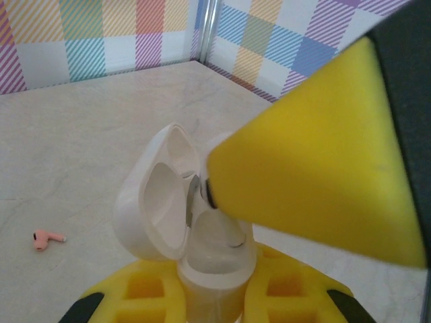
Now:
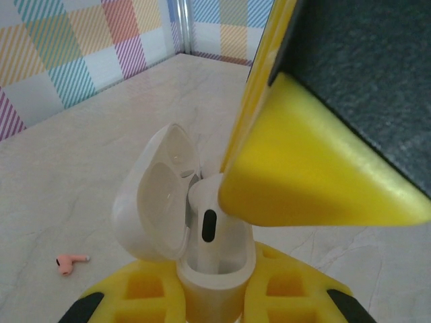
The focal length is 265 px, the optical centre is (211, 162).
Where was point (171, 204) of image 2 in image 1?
moved
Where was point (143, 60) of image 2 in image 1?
[159, 56]
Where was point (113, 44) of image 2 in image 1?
[135, 34]
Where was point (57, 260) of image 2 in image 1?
[34, 234]
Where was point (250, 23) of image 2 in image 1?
[267, 54]
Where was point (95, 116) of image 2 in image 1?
[99, 98]
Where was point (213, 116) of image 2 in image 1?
[212, 132]
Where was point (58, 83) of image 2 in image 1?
[72, 56]
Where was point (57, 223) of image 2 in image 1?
[40, 196]
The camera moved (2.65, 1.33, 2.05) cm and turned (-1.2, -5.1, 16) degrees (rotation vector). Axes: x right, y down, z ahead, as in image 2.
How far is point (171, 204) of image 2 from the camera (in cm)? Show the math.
Match in image 1: it moved, so can't triangulate
Depth by eye ≈ 7.1 cm
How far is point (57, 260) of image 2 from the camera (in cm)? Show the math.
Match in image 1: (34, 234)
Lens distortion: small
With the camera's turn undone = (34, 234) rotated by (1.2, 5.1, -16) degrees = (91, 265)
Parallax in x = 91 - 57 = 34 px
Pixels from centre = 91 - 211 = -120 px
Depth = (focal length * move right - pixels from centre * move ahead) / parallax = (265 * 2.65 - (-120) * 2.05) / 34 = (702.25 - (-246)) / 34 = 948.25 / 34 = 27.9 cm
